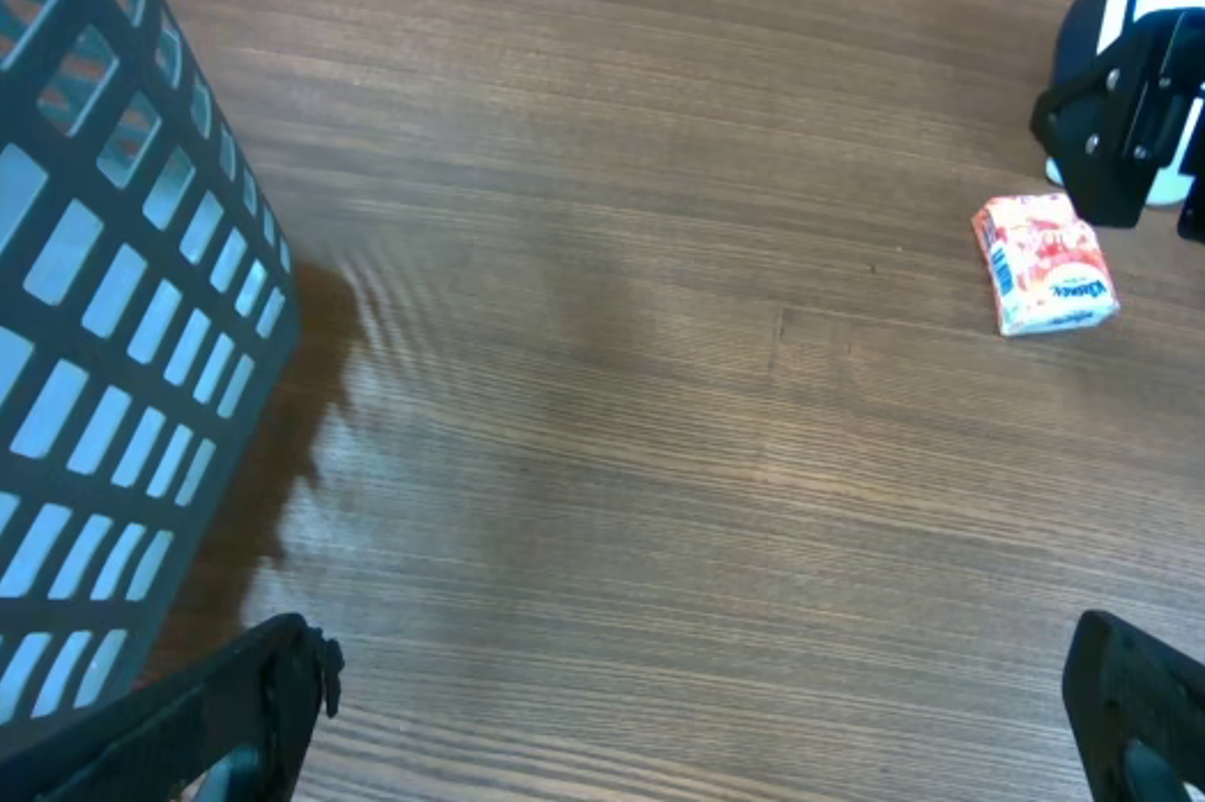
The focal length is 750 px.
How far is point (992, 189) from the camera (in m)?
0.429
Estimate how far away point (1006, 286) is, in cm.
38.8
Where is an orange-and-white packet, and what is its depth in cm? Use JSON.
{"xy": [1054, 292], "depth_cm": 37.2}
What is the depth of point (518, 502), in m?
0.343
